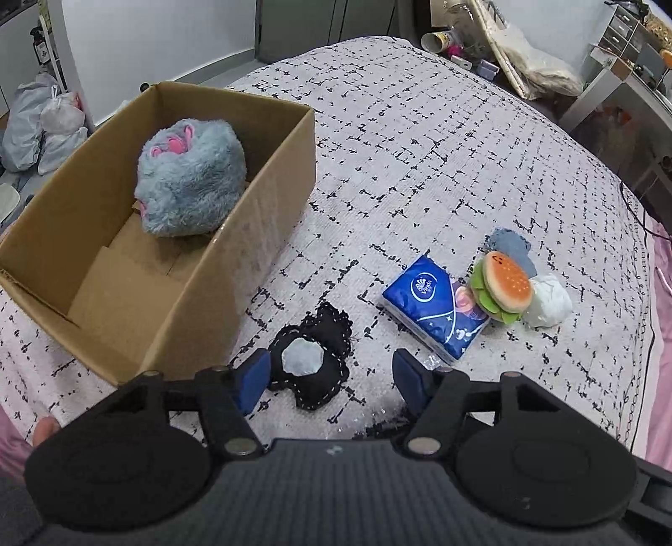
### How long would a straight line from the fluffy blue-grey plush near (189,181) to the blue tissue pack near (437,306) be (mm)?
Roughly 184mm in a straight line.

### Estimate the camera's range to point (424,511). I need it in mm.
Somewhere near 41mm.

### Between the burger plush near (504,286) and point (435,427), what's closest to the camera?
It's point (435,427).

